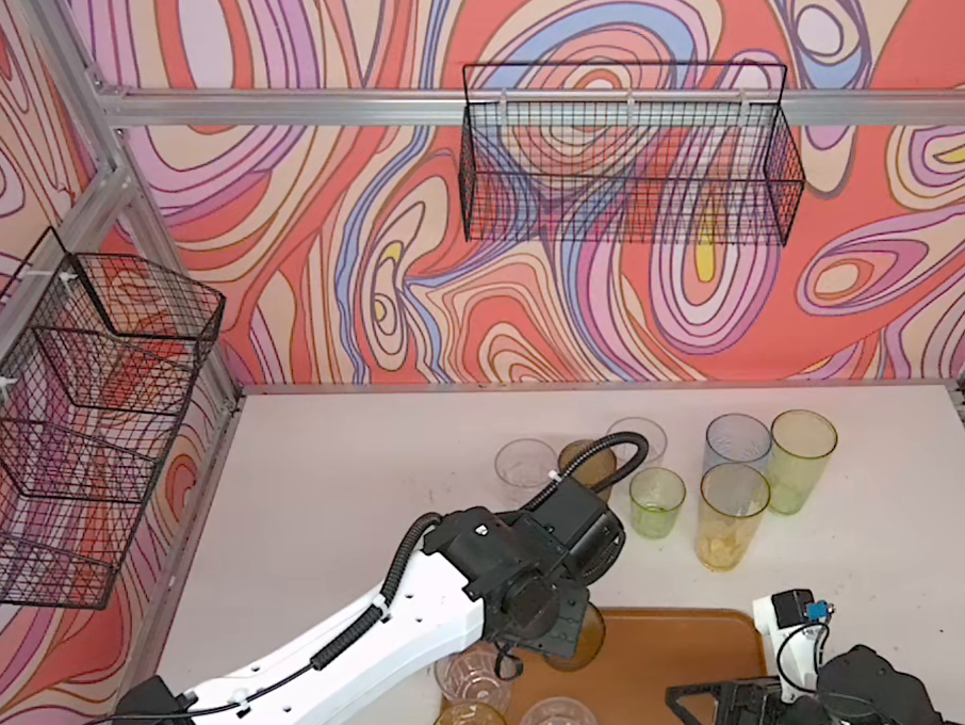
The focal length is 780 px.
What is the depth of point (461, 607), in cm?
51.0
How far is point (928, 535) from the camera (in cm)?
105.8
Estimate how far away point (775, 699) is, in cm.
64.2
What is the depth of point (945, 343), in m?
1.227
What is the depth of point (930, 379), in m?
1.281
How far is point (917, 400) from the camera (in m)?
1.249
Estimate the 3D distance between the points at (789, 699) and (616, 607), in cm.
36.3
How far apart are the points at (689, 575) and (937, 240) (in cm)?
58.1
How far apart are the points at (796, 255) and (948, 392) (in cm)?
36.3
